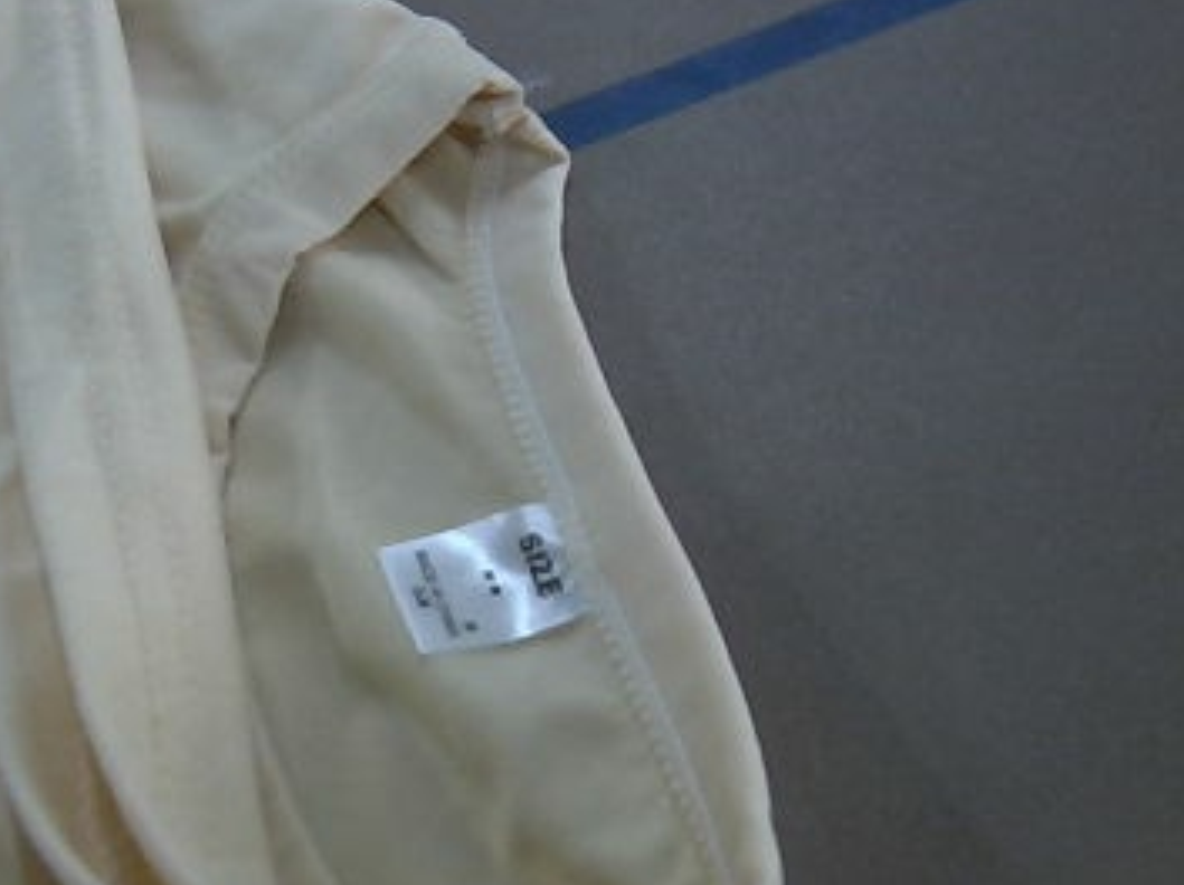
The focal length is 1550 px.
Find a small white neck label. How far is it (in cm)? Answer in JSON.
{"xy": [488, 581], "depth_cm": 22.1}
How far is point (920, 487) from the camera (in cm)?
22.3
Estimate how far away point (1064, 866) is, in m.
0.196
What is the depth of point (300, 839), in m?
0.210
